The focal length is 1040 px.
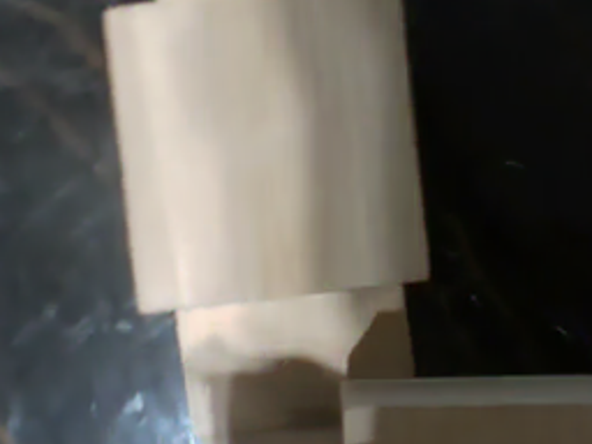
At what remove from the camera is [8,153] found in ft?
1.064

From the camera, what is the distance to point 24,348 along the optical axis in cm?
32.0

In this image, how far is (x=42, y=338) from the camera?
32.0 cm

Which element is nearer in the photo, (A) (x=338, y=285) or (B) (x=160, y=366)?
(A) (x=338, y=285)

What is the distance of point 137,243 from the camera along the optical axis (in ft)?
0.672

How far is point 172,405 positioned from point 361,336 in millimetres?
87

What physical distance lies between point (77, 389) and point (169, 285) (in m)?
0.128

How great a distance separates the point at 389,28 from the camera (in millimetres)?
205

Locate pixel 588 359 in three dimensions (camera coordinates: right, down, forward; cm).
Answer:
(8.8, 4.1, 31.3)

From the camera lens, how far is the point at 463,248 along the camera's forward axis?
1.039 ft

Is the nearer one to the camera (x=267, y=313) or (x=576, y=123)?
(x=267, y=313)

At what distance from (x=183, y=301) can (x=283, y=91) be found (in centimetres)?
4.5

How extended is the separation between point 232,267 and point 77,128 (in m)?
0.138

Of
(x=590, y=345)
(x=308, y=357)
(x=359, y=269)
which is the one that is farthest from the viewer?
(x=590, y=345)

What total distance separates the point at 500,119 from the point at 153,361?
0.129 metres

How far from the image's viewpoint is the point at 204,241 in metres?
0.204

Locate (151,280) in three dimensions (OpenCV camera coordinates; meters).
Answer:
(-0.028, 0.012, 0.204)

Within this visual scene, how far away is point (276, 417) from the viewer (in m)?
0.256

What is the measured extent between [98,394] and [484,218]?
129mm

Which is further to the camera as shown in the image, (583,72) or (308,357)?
(583,72)

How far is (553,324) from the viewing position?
0.314m

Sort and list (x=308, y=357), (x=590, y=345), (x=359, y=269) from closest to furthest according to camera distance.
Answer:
(x=359, y=269)
(x=308, y=357)
(x=590, y=345)

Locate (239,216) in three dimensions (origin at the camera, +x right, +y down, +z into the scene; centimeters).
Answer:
(-1.1, -0.1, 20.4)
